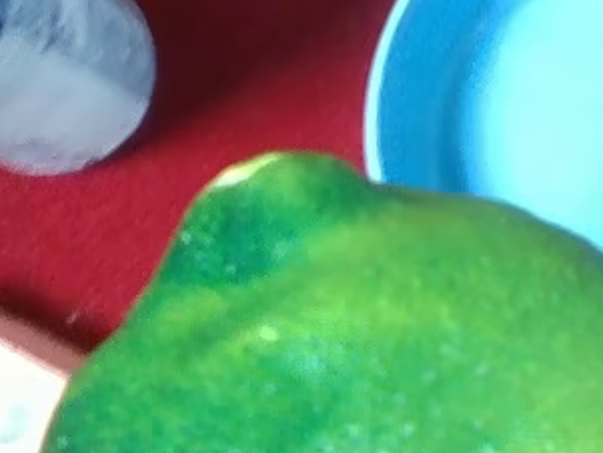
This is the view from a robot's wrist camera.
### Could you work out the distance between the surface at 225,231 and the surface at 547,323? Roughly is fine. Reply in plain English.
approx 3cm

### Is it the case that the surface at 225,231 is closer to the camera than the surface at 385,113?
Yep.

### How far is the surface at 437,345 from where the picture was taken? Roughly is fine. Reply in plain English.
The camera is 8cm from the surface at 437,345.

